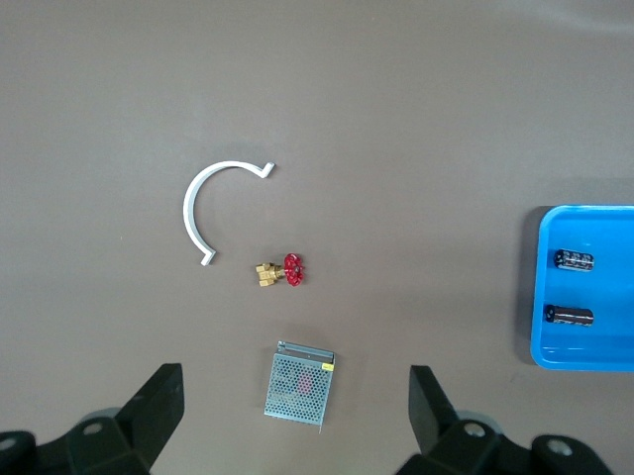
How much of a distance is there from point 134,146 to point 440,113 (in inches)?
19.69

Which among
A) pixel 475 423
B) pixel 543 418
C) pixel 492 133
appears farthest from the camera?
pixel 543 418

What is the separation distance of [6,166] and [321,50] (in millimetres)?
564

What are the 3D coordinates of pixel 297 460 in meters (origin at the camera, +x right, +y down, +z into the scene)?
(-0.040, 0.392, 0.681)

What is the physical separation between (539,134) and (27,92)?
834mm

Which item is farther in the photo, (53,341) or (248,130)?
(53,341)

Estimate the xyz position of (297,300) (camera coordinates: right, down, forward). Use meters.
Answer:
(-0.038, 0.099, 0.648)

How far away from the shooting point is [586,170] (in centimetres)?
60.2

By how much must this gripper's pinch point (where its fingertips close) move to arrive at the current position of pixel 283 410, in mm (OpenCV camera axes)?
(-50, 219, 473)

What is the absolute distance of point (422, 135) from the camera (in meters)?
0.61

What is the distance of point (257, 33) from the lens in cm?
60.2

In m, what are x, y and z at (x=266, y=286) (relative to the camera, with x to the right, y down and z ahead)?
(-0.090, 0.076, 0.649)

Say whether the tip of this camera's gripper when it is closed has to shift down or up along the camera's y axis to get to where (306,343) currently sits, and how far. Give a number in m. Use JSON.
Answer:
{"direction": "down", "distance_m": 0.112}

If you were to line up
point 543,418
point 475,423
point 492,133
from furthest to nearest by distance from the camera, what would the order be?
1. point 543,418
2. point 492,133
3. point 475,423

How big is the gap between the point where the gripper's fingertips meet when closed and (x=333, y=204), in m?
0.48

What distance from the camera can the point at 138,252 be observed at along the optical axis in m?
0.65

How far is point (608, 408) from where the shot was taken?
25.31 inches

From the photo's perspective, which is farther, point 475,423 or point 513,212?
point 513,212

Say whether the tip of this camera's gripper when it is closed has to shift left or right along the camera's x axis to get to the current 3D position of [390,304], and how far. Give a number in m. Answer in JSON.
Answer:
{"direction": "right", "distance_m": 0.128}

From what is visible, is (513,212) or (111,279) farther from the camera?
(111,279)

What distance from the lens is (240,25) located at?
60.2 cm

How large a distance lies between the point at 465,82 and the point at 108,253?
65.1cm

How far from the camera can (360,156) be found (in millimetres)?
616

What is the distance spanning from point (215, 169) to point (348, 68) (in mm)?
264

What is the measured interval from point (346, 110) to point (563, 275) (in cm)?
44.2

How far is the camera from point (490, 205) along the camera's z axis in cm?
61.5

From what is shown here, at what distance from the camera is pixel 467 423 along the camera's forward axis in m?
0.11
